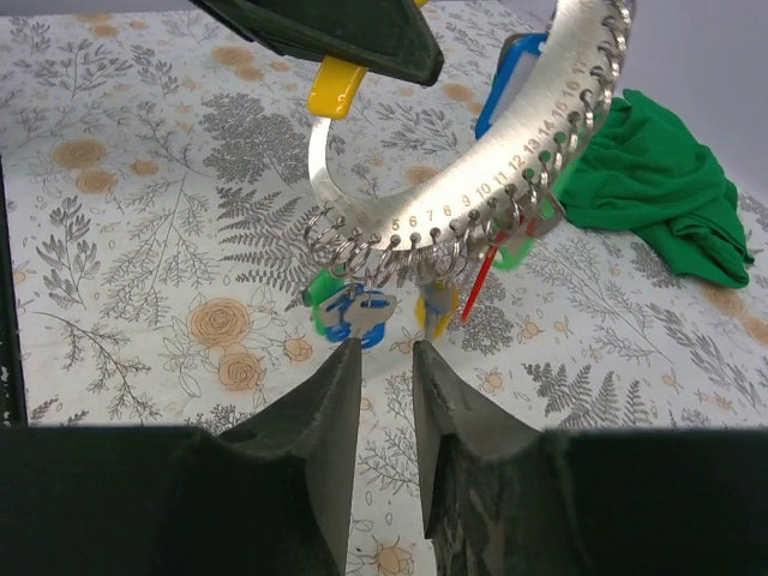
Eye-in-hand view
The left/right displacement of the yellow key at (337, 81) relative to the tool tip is 0.02m left.
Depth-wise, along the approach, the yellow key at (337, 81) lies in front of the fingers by 0.09m.
